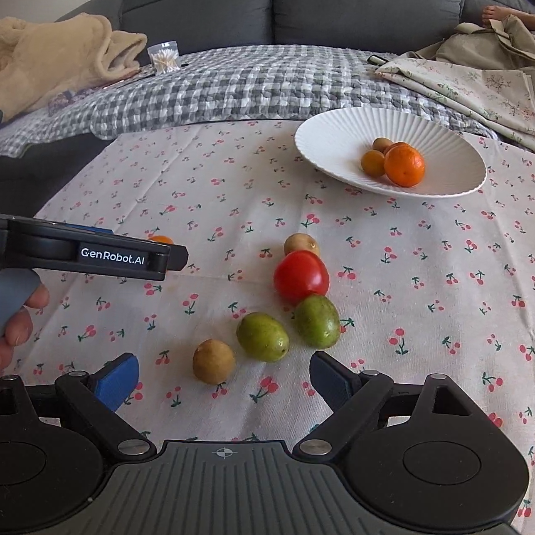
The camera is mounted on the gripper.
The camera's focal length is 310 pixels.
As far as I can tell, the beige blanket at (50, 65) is 80 centimetres from the camera.
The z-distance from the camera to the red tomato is 20 centimetres.
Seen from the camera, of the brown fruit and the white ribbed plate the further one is the white ribbed plate.
